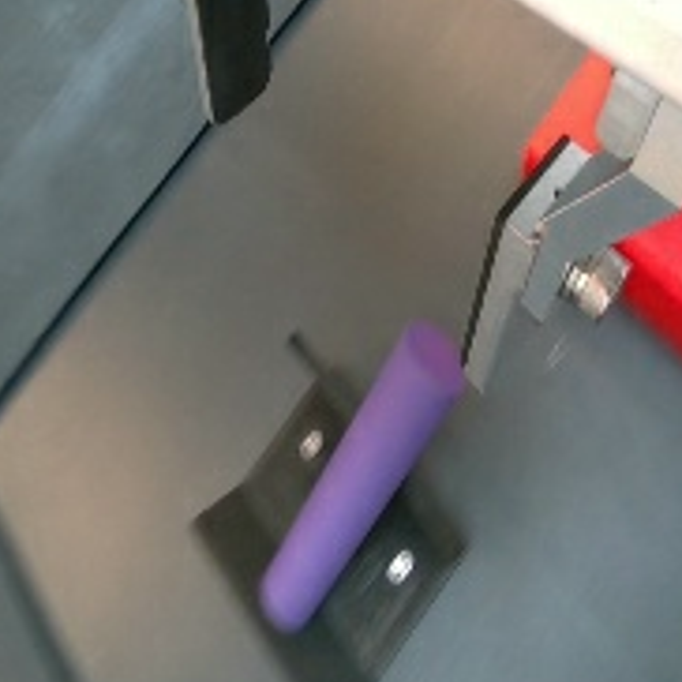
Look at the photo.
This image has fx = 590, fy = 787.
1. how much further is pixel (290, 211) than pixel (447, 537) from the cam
12.3cm
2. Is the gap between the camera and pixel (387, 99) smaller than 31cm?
no
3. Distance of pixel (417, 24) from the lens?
41.6cm
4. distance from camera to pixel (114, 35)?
39.6cm
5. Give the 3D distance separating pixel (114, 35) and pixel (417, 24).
21.4cm
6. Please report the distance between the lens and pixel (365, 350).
37.9cm
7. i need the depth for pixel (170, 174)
43.4cm
